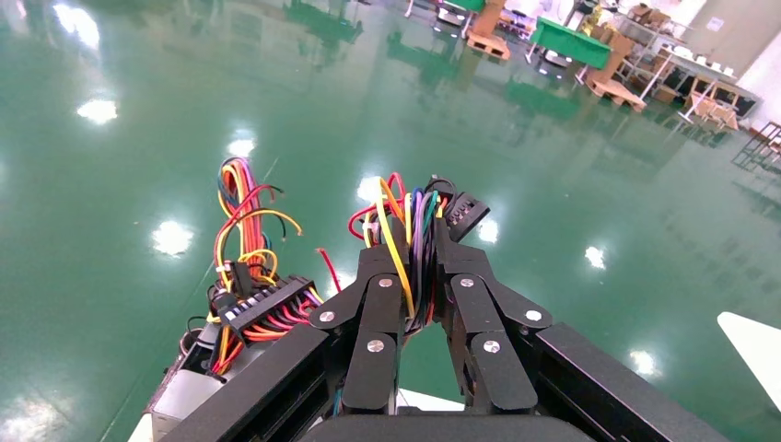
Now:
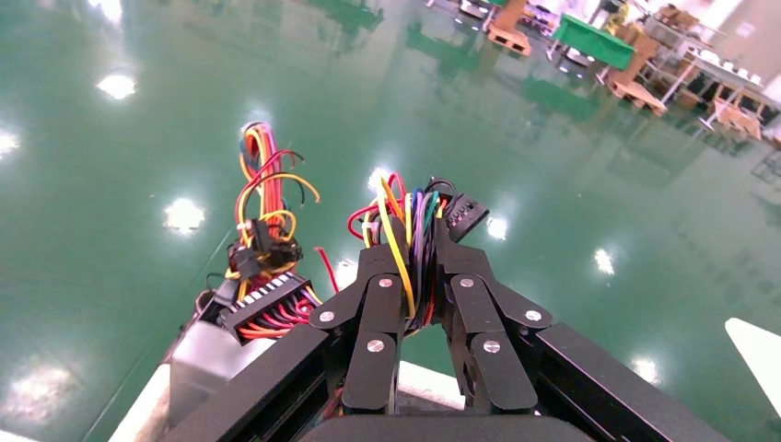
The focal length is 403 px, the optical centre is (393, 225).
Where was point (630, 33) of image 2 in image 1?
[605, 33]
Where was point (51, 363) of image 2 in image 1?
[37, 404]
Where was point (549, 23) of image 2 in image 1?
[526, 27]
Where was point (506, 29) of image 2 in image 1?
[484, 34]
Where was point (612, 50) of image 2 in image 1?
[589, 50]
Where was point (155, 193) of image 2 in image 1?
[139, 220]
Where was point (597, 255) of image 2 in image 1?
[587, 253]
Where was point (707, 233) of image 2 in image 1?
[694, 224]
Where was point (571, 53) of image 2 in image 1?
[549, 55]
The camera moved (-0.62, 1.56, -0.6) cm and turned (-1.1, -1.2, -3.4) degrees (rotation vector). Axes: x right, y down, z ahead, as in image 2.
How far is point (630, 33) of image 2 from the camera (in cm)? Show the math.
In image 1: (605, 33)
Lens distortion: small
Corrected for the turn = (605, 33) rotated by (1.1, 1.2, 3.4) degrees = (629, 35)
Parallax in y = 35 - 33 = 2 px, too small to triangulate
Depth by eye ≈ 514.1 cm
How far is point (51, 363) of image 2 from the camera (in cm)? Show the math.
In image 1: (37, 404)
Lens distortion: small
Corrected for the turn = (37, 404) rotated by (1.1, 1.2, 3.4) degrees = (45, 371)
Parallax in y = 371 - 363 = 8 px, too small to triangulate
Depth by eye ≈ 109.6 cm
